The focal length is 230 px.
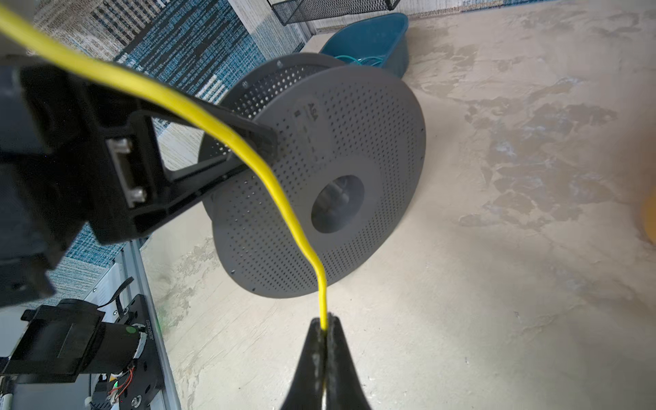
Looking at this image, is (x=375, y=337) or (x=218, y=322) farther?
(x=218, y=322)

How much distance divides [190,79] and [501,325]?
71.7 centimetres

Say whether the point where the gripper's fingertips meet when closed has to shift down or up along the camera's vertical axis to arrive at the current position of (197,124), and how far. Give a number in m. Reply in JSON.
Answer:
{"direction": "up", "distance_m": 0.071}

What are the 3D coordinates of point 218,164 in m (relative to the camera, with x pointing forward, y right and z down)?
(0.123, -0.056, -0.019)

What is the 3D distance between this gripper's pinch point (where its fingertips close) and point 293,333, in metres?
0.203

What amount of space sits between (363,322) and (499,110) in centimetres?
28.3

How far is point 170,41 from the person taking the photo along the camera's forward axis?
1.712 feet

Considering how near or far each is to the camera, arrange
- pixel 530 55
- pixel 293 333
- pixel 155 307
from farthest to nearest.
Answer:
1. pixel 155 307
2. pixel 530 55
3. pixel 293 333

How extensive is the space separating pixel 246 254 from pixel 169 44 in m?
0.588

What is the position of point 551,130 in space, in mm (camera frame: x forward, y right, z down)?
(242, 238, -71)

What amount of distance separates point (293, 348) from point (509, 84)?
39.9 cm

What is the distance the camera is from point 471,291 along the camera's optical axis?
0.210 m

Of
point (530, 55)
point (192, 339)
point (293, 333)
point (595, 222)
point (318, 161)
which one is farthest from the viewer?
point (192, 339)

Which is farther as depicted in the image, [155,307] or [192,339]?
[155,307]

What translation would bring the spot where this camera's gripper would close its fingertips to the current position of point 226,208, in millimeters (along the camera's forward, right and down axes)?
(48, -60, -47)

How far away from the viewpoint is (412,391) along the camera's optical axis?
0.197 m

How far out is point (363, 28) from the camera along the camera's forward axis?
41.9 centimetres

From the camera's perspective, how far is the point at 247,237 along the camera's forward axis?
0.162 m

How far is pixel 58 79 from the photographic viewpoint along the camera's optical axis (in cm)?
7.1

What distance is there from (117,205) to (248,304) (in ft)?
0.869

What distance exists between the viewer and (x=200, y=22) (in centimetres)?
54.4

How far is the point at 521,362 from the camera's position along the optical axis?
0.175m

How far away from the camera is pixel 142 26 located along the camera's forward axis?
1.590 ft

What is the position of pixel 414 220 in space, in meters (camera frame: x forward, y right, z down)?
(0.266, 0.103, 0.020)

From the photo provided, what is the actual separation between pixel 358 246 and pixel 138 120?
20.2 cm

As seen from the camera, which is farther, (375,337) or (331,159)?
(375,337)

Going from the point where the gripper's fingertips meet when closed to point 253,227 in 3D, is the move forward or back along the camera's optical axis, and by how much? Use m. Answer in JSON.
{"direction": "forward", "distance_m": 0.065}
